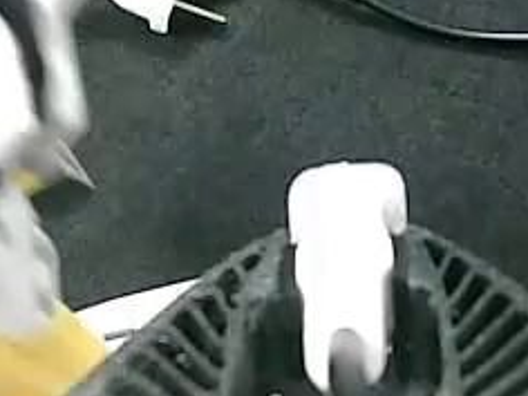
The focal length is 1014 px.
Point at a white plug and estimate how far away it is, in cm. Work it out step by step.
Pixel: (343, 234)
Edges: (295, 279), (394, 271)
Size in the image = √((394 − 295)² + (279 − 271)²) = 99 px
Physical size ≈ 1.2 cm
Depth = focal length × physical size ÷ size in the image = 1014 × 1.2 ÷ 99 = 12.3 cm
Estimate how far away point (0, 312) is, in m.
0.143
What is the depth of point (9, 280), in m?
0.141
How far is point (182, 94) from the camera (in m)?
0.267
